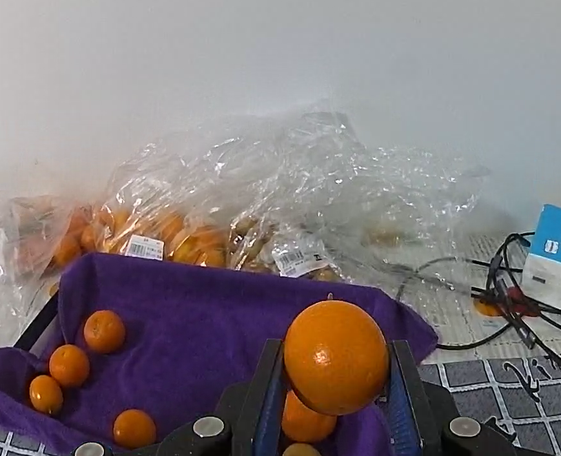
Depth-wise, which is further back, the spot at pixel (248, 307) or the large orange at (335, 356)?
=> spot at pixel (248, 307)
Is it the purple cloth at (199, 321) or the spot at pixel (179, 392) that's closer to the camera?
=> spot at pixel (179, 392)
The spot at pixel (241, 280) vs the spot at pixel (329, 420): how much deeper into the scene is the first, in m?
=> 0.129
